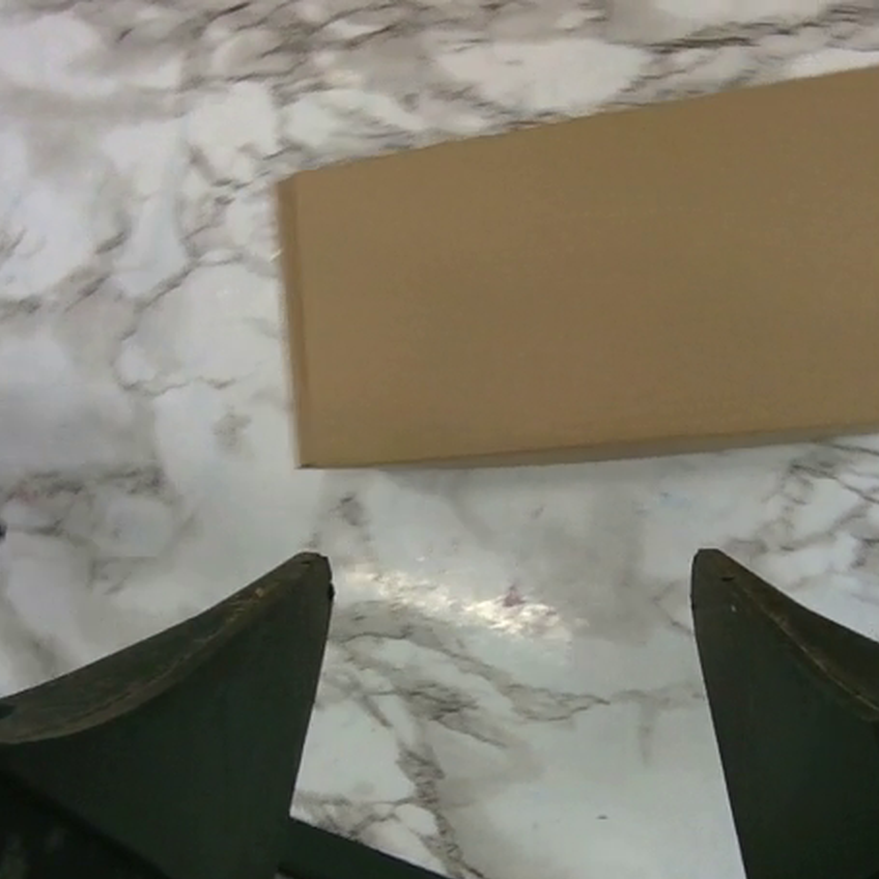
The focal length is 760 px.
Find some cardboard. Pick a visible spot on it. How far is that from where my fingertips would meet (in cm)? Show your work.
Where the fingertips would meet: at (507, 568), depth ≈ 14.9 cm
Cardboard: at (702, 271), depth ≈ 19.6 cm
Forward = object depth − fingertip depth = 19.6 − 14.9 = 4.7 cm
Right of the fingertips ≈ 4.8 cm
Down from the fingertips ≈ -7.0 cm
Distance = √(forward² + right² + down²) = √(4.7² + 4.8² + (-7.0)²) = 9.7 cm
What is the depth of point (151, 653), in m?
0.094
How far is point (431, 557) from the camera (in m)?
0.277
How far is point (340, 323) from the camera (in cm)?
22.4
